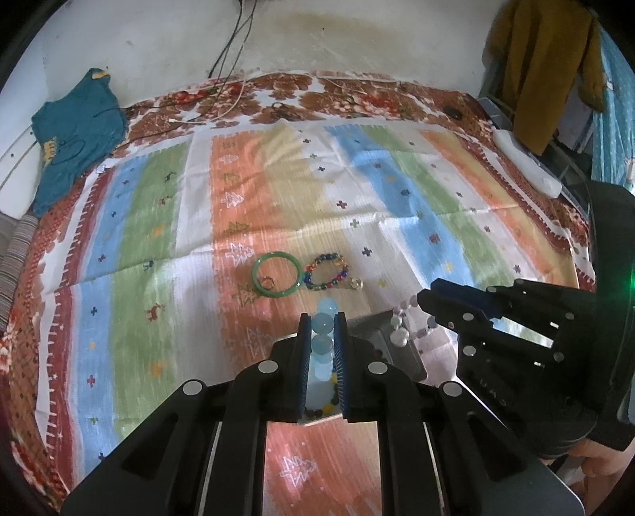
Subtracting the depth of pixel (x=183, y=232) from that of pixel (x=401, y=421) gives -31 centimetres.
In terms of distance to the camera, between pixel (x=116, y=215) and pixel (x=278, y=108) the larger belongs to pixel (x=278, y=108).
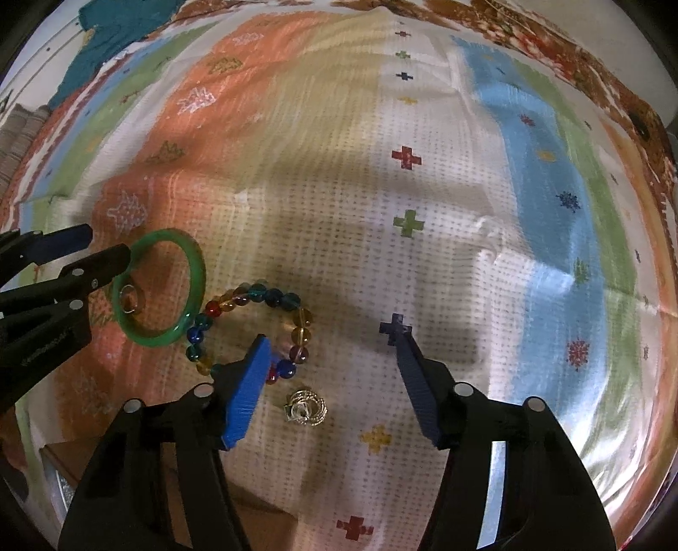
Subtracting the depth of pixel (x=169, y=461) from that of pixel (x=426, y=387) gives -2 centimetres.
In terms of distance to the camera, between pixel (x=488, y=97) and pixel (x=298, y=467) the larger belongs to pixel (x=488, y=97).
